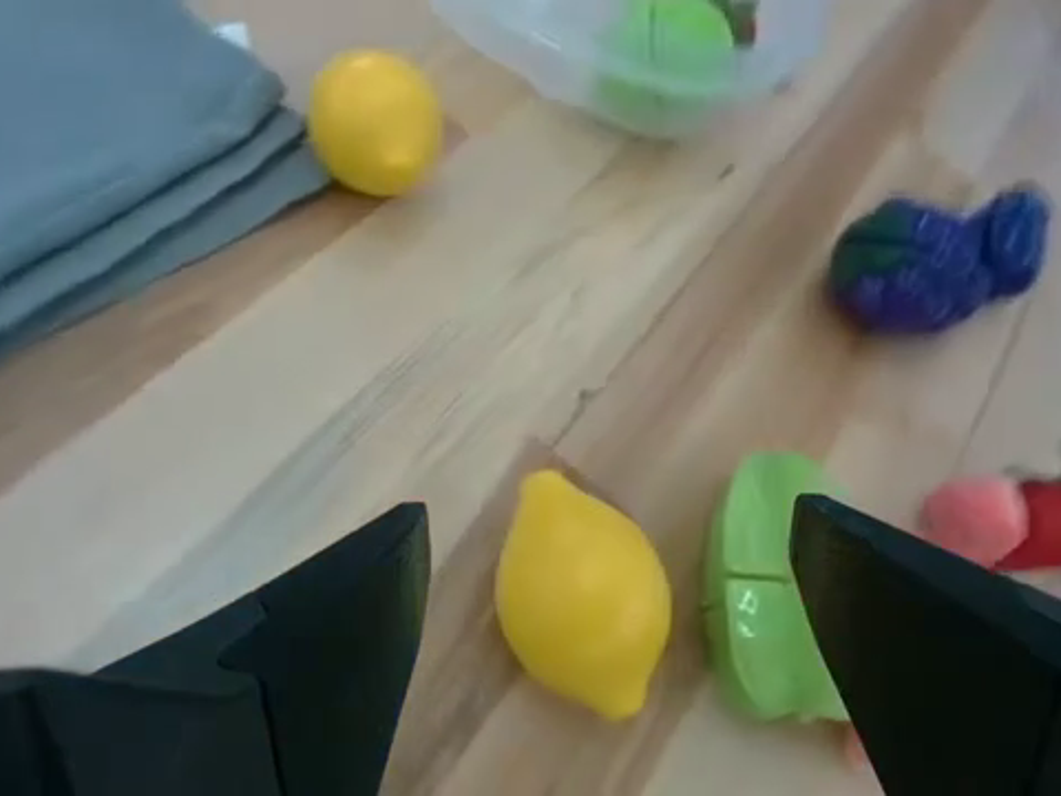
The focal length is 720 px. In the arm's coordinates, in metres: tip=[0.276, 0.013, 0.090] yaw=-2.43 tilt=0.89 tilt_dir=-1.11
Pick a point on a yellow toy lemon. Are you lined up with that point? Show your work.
Yellow toy lemon: at (582, 578)
Where the gripper would land if lowered vertically: (495, 630)
Gap right in the image: about 0.017 m
Gap up in the image: about 0.010 m
Image right, in the arm's axes = (cos(yaw), sin(yaw)) = (cos(-2.43), sin(-2.43)) = (-0.757, -0.653)
Image up, in the arm's axes = (-sin(yaw), cos(yaw)) = (0.653, -0.757)
Move = gap right * image right + gap up * image up = 0.017 * (-0.757, -0.653) + 0.010 * (0.653, -0.757) = (-0.006, -0.019) m
Goal = tip + move = (0.276, 0.013) + (-0.006, -0.019) = (0.270, -0.006) m
Length of the move = sqrt((-0.006)^2 + (-0.019)^2) = 0.01992 m
Lined up (within 0.02 m)? 0.01992 < 0.02, so yes
